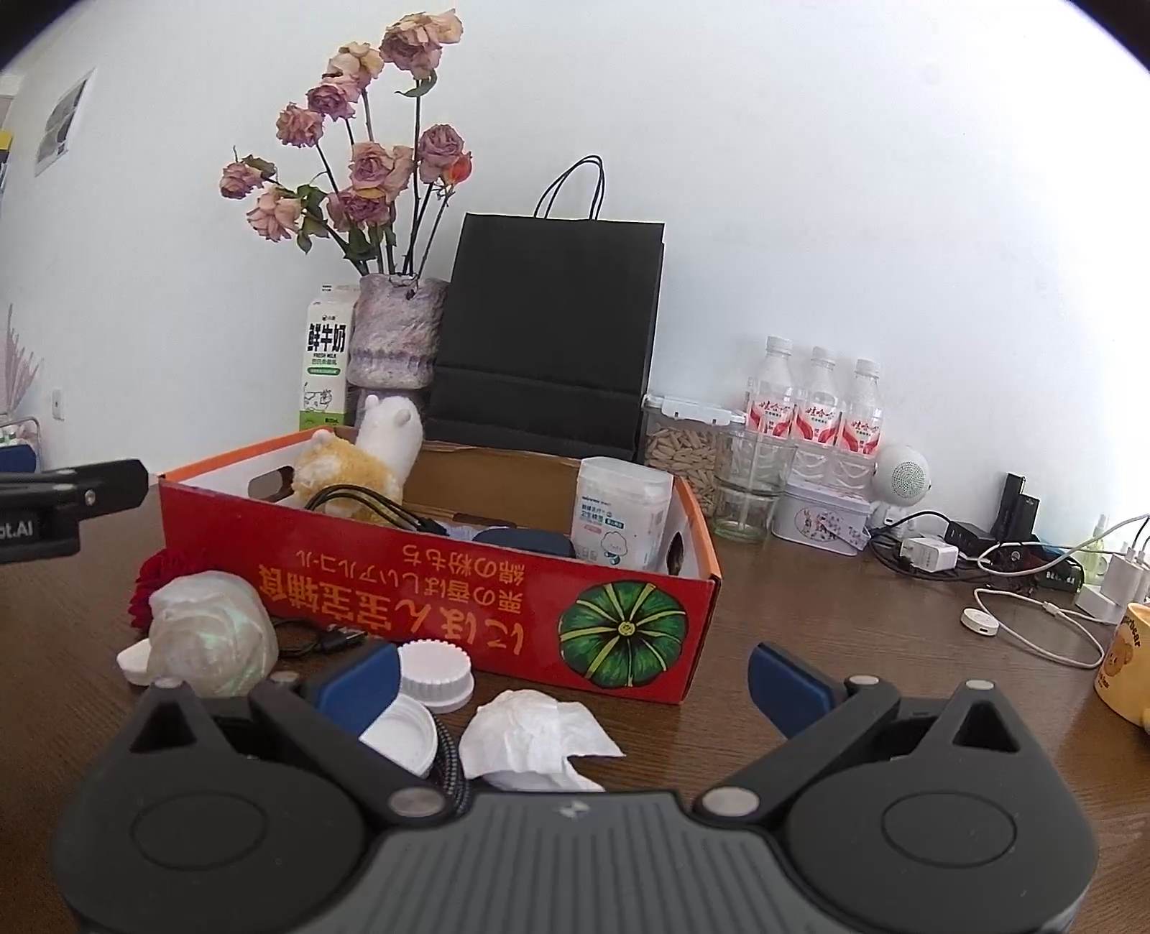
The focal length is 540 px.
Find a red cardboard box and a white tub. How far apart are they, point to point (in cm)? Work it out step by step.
Red cardboard box: pixel (461, 611), depth ≈ 24.7 cm
White tub: pixel (622, 511), depth ≈ 36.7 cm
Difference across the image ≈ 9.9 cm
Depth difference = 36.7 - 24.7 = 12.0 cm
Straight-line distance = √(difference across the image² + depth difference²) = √(9.9² + 12.0²) = 15.6 cm
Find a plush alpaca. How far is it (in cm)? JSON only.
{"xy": [367, 460], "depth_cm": 36.3}
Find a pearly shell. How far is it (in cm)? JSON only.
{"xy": [213, 640], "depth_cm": 15.8}
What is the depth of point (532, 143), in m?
0.614
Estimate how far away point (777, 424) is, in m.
0.603
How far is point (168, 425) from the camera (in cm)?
86.8
